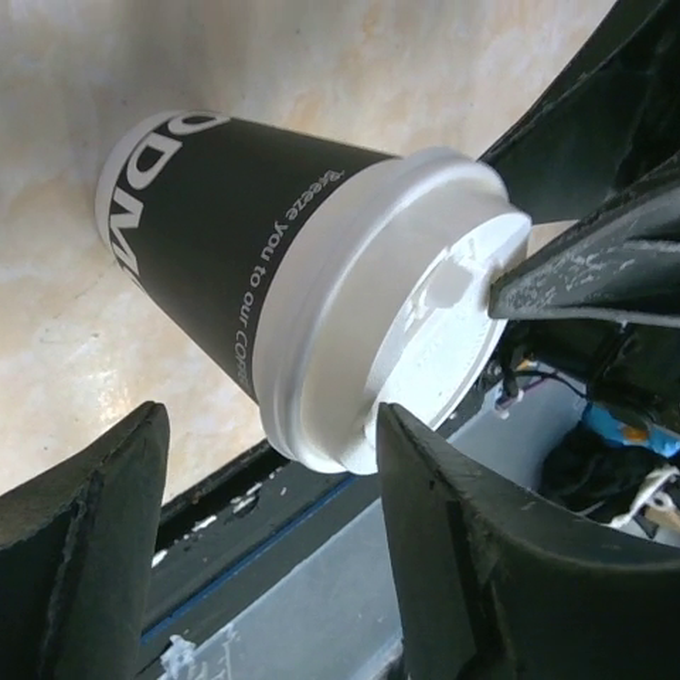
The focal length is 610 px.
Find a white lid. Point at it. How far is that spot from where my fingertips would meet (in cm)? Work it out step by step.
Where the fingertips would meet: pixel (270, 420), depth ≈ 14.9 cm
White lid: pixel (378, 333), depth ≈ 12.6 cm
Forward = object depth − fingertip depth = 12.6 − 14.9 = -2.3 cm
Right of the fingertips ≈ 2.2 cm
Down from the fingertips ≈ -2.1 cm
Straight-line distance = √(forward² + right² + down²) = √((-2.3)² + 2.2² + (-2.1)²) = 3.8 cm
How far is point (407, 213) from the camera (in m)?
0.13
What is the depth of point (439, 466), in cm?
10.1
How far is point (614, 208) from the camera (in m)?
0.15
